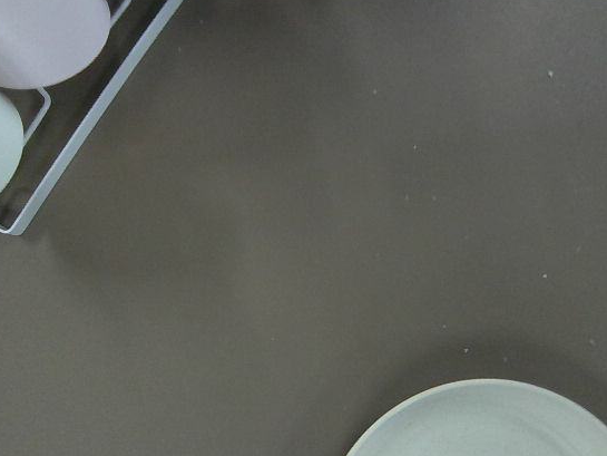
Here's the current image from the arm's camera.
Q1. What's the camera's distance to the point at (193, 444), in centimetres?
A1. Around 31.1 cm.

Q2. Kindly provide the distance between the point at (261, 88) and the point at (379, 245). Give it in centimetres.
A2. approx 12.8 cm

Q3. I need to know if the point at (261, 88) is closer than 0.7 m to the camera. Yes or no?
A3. yes

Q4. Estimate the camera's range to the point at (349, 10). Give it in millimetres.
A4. I'd estimate 351 mm.

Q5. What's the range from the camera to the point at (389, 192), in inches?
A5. 13.2 in.

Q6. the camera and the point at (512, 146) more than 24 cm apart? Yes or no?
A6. yes

